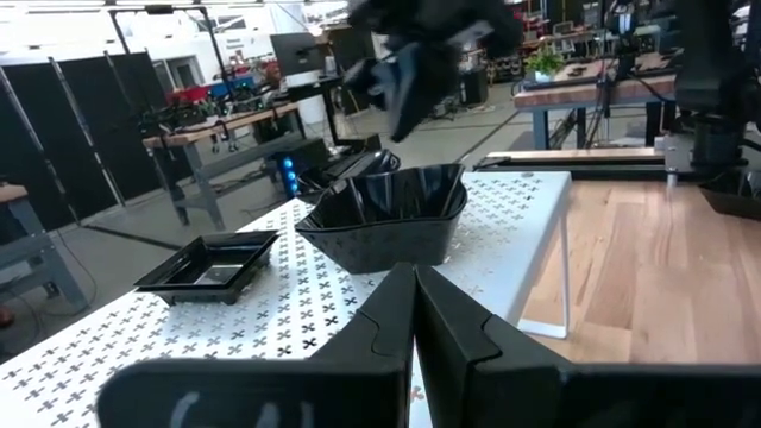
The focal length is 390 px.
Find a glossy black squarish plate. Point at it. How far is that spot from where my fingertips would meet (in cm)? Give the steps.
Where the fingertips would meet: pixel (418, 284), depth ≈ 11.0 cm
Glossy black squarish plate: pixel (209, 269), depth ≈ 25.5 cm
Ahead = object depth − fingertip depth = 25.5 − 11.0 = 14.5 cm
Right of the fingertips ≈ -12.5 cm
Down from the fingertips ≈ 1.5 cm
Total distance = √(ahead² + right² + down²) = √(14.5² + (-12.5)² + 1.5²) = 19.2 cm
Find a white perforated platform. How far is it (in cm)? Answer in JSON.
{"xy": [302, 301], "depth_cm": 21.1}
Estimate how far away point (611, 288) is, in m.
0.410
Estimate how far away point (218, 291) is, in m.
0.211
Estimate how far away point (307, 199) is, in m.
0.323
